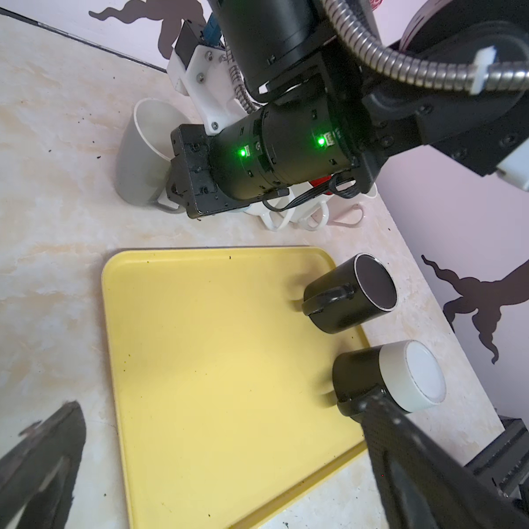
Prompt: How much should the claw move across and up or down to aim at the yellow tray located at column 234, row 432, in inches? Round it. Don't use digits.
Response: one inch to the right, eight inches down

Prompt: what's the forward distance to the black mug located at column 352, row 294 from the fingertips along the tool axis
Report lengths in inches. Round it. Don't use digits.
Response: ten inches

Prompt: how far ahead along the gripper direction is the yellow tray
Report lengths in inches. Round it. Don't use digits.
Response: five inches

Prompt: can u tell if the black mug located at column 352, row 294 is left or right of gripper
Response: right

